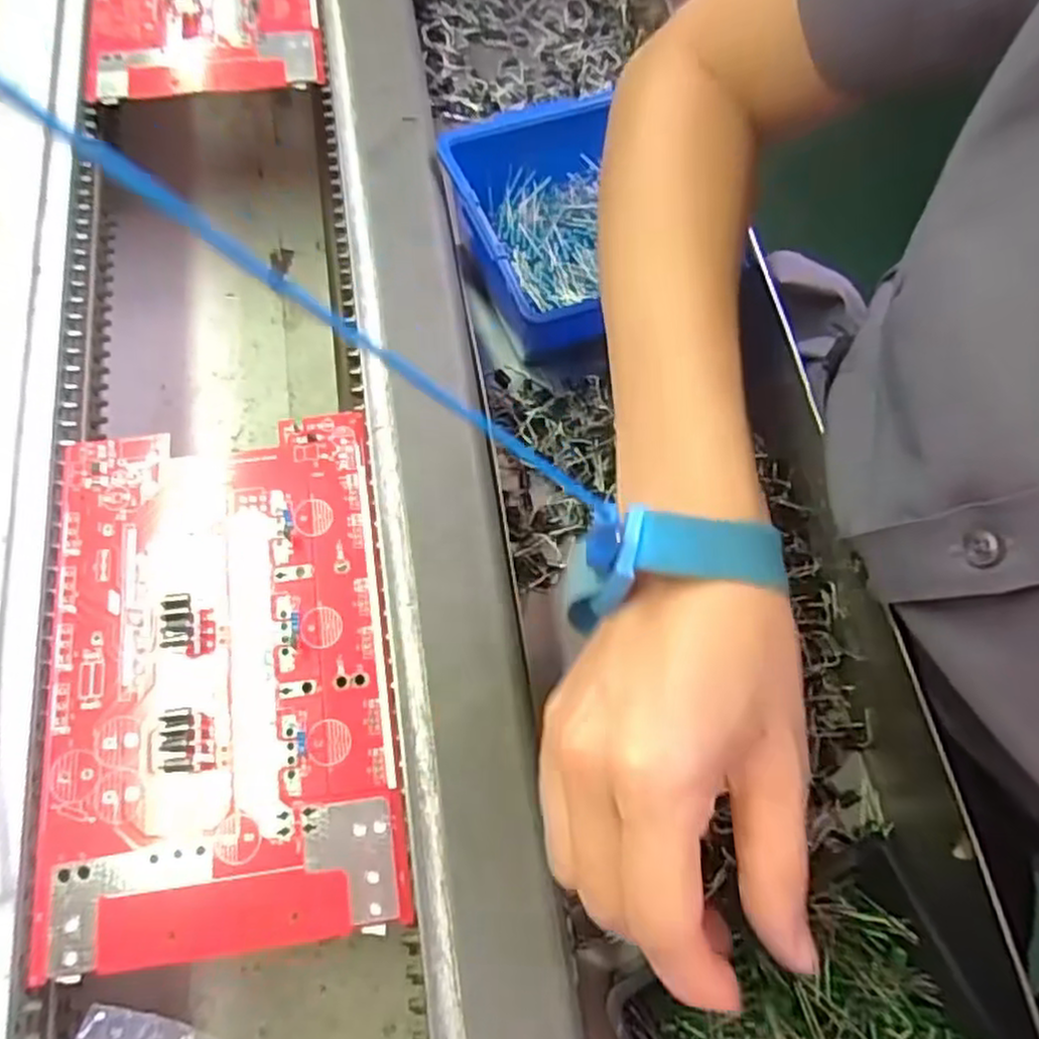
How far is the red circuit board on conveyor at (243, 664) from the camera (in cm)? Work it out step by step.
Edge pixels: (153, 437), (153, 969)
Physical size ≈ 20.5 cm
Apparent size = 969 - 437 = 532 px
Focal length ≈ 740 px
Distance from the camera = focal length × physical size / apparent size = 740 × 20.5 / 532 = 28.5 cm
